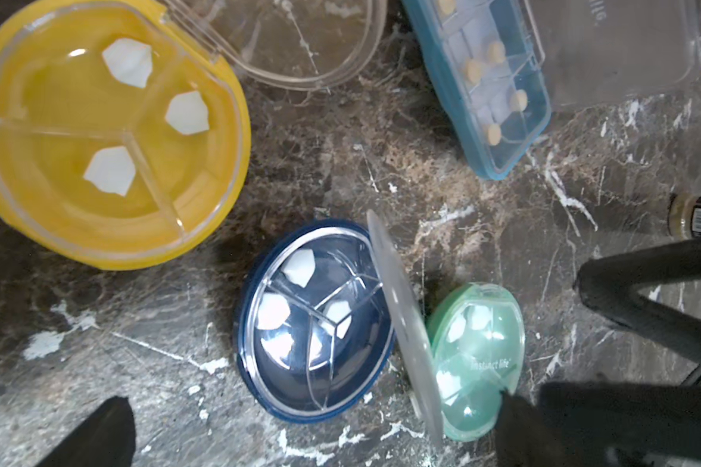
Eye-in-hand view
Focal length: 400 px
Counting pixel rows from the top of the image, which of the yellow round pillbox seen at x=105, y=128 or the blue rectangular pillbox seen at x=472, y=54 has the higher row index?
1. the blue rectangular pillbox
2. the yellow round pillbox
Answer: 2
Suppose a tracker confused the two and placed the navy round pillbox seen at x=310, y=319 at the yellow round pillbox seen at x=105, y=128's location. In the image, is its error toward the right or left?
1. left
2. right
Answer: 1
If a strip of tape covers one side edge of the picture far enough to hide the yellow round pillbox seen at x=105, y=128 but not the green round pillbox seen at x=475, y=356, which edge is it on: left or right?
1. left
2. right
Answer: 1
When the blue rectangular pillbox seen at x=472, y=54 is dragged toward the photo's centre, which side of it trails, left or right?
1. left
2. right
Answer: 2
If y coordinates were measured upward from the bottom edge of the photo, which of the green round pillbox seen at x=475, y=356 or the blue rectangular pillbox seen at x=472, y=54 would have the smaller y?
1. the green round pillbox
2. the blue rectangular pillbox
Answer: 1
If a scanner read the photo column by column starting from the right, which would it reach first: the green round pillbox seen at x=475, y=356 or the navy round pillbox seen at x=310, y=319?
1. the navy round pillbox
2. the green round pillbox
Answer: 2
